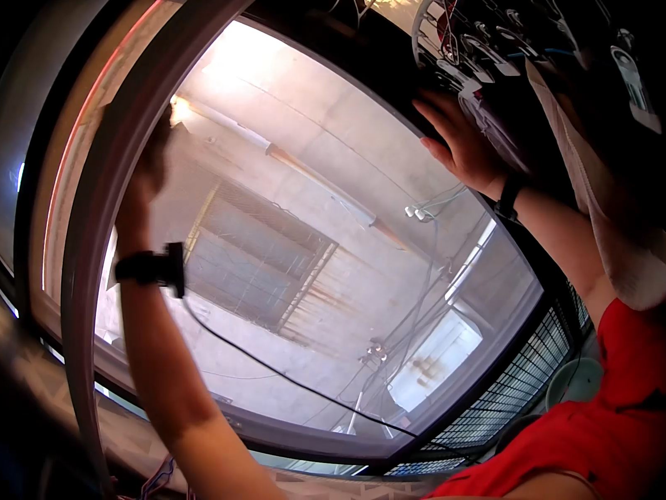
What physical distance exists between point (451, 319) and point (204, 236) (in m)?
2.396

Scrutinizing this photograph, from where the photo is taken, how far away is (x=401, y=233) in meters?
2.008

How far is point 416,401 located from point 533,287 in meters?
2.344

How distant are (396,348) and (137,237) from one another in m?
2.261

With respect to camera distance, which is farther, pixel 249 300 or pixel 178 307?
pixel 249 300

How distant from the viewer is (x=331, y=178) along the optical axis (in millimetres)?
1739

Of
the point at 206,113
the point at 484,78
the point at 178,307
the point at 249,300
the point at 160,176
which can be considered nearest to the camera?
the point at 484,78

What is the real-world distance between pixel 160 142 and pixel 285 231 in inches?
64.82

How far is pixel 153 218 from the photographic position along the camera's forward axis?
6.024 ft

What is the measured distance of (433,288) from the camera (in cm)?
207.9

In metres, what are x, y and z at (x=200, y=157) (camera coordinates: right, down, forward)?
(-0.935, -0.666, 1.555)

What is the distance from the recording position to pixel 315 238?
1.933 meters

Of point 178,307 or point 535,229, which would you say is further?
point 178,307

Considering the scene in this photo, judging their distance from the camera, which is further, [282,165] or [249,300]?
[249,300]

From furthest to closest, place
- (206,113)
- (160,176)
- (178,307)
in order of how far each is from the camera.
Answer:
(178,307) → (206,113) → (160,176)

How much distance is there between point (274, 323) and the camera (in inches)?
81.71

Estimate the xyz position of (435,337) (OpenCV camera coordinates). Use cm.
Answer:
(107.2, 90.4, 240.7)

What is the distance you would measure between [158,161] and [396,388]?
2830mm

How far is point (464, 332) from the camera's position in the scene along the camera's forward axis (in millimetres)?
2248

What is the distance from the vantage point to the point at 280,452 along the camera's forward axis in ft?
1.783

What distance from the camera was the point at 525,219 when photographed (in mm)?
277

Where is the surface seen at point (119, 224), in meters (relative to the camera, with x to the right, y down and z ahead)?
(-0.247, -0.033, 0.219)

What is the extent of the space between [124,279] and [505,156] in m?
0.497
